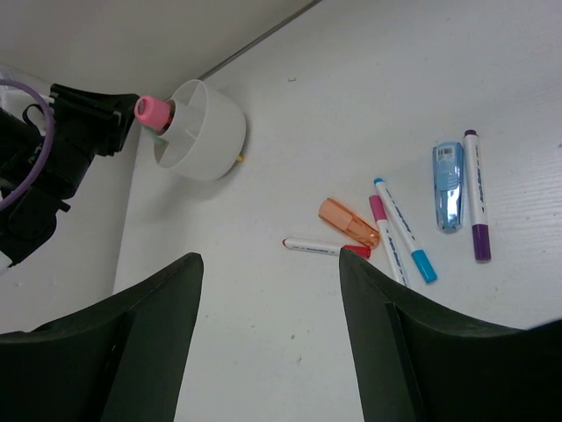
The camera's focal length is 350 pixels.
Compared with the jaws, the purple-ended marker at <472, 156> is off to the right.
In the pointing direction, the distance still to close between the jaws and the purple-ended marker at <472, 156> is 16.5 centimeters.
